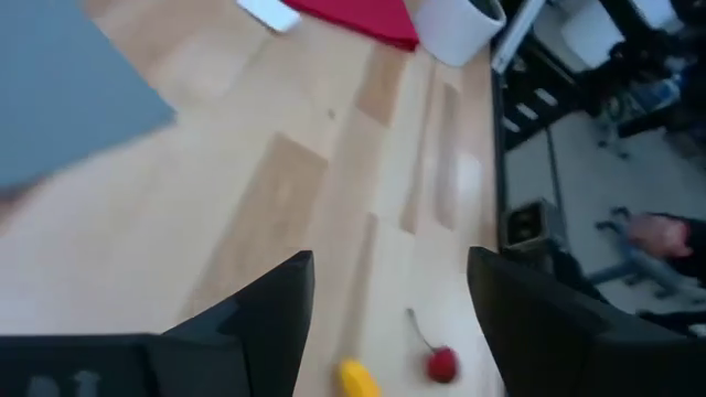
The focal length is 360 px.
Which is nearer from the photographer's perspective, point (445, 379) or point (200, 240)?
point (200, 240)

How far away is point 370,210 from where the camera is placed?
0.283m

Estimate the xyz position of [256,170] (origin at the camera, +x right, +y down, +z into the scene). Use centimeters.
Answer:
(-6.8, -2.2, 24.4)

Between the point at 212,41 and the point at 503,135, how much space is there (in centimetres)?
35.7

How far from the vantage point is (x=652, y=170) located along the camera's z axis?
3.681m

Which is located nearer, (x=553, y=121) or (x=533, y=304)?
(x=533, y=304)

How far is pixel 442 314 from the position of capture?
27.4 centimetres

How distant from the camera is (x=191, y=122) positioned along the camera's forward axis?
9.24 inches

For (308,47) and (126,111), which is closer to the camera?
(126,111)

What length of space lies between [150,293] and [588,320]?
18.8cm

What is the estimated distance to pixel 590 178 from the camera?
2.778 metres

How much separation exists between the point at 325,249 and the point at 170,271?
0.317 feet

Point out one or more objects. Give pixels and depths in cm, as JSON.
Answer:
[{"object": "round cherry", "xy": [442, 364], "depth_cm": 23.6}]

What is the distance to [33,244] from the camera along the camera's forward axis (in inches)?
6.44

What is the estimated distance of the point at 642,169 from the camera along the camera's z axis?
3520 mm

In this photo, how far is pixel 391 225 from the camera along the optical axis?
287 mm

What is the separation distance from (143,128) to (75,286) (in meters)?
0.097

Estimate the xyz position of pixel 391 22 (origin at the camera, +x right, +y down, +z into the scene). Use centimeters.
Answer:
(4.0, -20.9, 41.4)
